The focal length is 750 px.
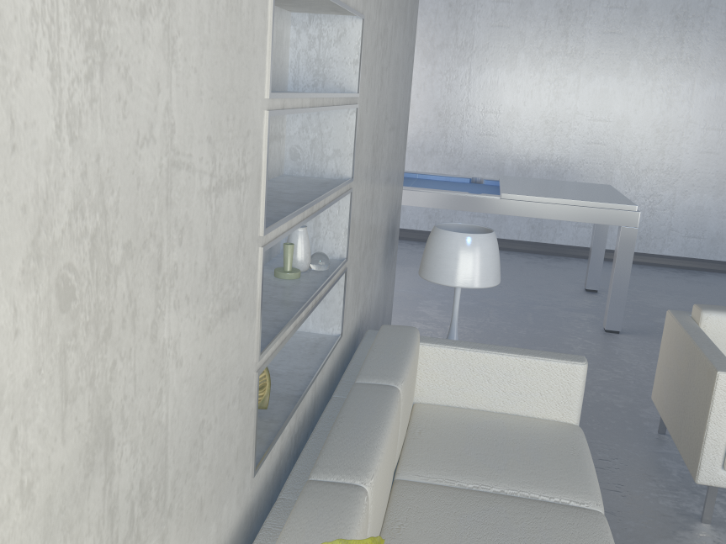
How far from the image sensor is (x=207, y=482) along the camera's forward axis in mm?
1238

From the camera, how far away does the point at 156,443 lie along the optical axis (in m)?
1.01

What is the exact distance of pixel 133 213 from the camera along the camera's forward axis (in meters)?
0.87

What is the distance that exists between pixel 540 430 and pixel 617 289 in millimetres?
2600

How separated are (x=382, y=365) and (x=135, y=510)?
1354 millimetres

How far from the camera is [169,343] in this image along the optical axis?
101 centimetres

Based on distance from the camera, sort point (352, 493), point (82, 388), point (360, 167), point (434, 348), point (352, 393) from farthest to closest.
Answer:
1. point (434, 348)
2. point (360, 167)
3. point (352, 393)
4. point (352, 493)
5. point (82, 388)

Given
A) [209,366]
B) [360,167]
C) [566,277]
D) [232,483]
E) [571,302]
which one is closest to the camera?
[209,366]

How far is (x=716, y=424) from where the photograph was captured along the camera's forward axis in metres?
2.66

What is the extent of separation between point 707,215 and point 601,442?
4.39 m

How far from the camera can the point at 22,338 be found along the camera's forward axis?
0.67 m

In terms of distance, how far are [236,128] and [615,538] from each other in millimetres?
2142

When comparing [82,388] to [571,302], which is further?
[571,302]

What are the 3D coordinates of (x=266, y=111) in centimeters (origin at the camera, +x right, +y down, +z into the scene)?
(-17, -29, 134)

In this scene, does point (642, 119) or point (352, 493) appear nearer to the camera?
point (352, 493)

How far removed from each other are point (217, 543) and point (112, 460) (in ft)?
1.71

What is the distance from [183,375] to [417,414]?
163cm

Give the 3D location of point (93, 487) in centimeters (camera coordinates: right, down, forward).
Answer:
(-31, 24, 84)

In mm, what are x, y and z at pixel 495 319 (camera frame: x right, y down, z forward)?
(903, 320, 5083)

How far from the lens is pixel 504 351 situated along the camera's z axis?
2665 mm

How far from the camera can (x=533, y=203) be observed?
485cm

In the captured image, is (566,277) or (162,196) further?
(566,277)

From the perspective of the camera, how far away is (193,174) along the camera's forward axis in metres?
1.03
